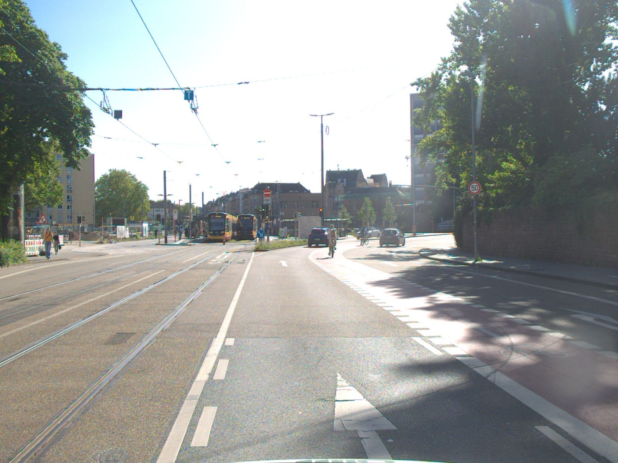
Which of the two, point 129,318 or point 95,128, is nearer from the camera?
point 129,318

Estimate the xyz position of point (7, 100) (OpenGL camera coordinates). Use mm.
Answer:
(-15602, 6448, -32310)

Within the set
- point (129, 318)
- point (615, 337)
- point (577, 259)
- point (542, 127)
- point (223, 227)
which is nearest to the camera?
point (615, 337)

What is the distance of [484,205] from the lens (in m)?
38.7

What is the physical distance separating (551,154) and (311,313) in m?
23.6

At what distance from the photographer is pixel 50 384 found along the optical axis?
6434 millimetres

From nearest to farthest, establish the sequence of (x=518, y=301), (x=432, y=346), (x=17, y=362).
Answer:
(x=17, y=362), (x=432, y=346), (x=518, y=301)

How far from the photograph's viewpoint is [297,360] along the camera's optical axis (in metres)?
7.54

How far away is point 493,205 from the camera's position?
39.4 meters

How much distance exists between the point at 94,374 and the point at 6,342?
9.29 feet

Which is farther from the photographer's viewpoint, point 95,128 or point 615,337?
point 95,128

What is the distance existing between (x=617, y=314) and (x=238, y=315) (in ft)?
22.8

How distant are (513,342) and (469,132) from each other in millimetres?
27862

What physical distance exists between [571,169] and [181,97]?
1618 cm

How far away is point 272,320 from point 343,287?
6.59 metres

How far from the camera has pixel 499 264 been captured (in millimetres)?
26479

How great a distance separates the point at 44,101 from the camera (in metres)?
29.3

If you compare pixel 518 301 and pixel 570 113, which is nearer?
pixel 518 301

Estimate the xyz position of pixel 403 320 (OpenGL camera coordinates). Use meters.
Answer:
(1.64, -1.46, -10.78)

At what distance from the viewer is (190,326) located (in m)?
10.2

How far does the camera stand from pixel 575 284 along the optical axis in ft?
58.7

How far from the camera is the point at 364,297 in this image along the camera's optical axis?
48.4 ft

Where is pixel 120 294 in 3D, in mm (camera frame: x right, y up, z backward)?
(-4662, -1486, -15465)
